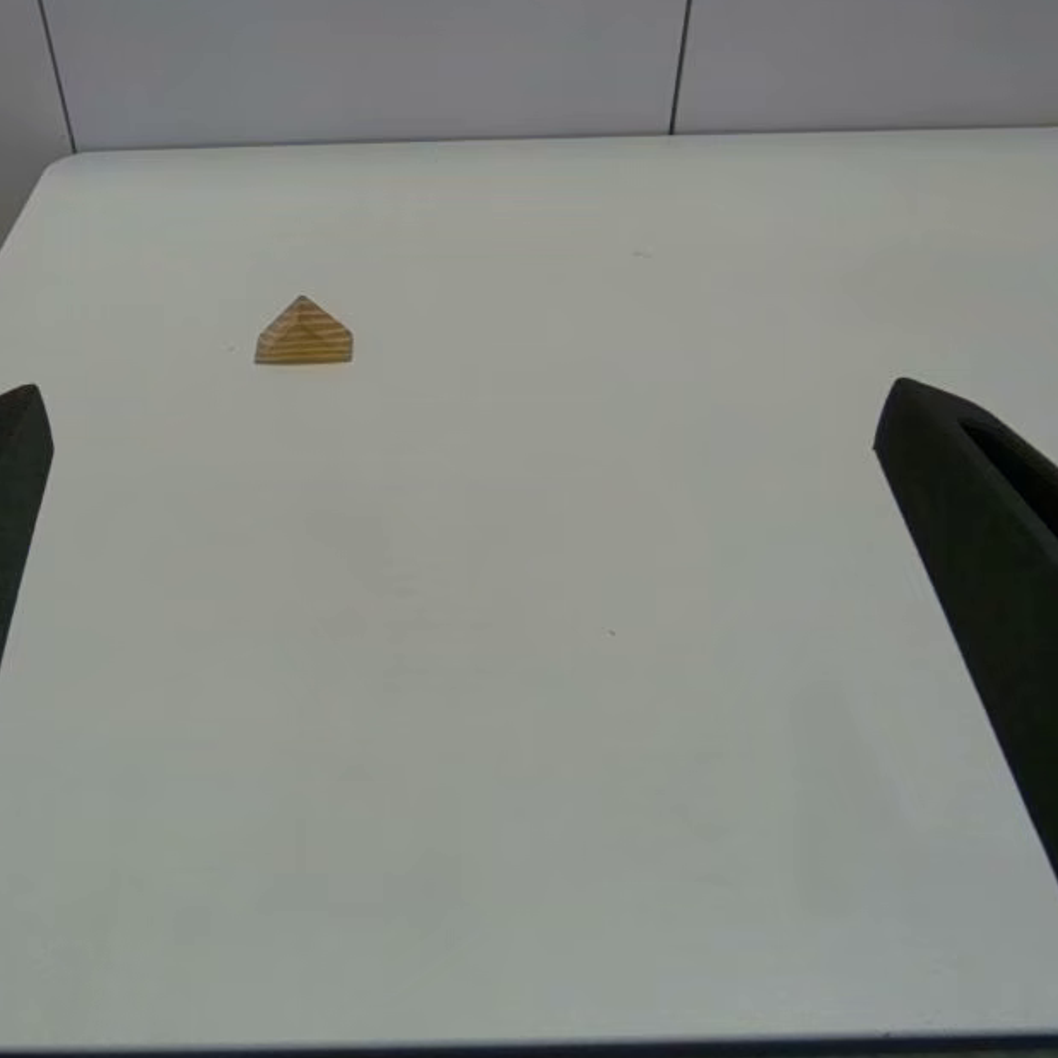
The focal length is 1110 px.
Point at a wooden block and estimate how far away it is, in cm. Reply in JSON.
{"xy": [303, 340], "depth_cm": 55.6}
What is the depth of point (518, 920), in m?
0.329
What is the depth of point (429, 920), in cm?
32.9
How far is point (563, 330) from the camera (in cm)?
56.0
